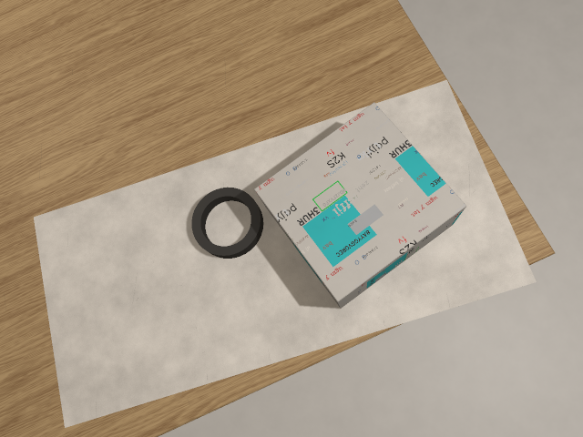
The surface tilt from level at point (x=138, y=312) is 0°.
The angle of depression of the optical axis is 73°.
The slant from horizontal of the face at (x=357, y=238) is 0°.
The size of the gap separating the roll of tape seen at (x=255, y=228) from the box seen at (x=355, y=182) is 9 millimeters.
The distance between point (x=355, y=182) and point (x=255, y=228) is 168 millimeters.
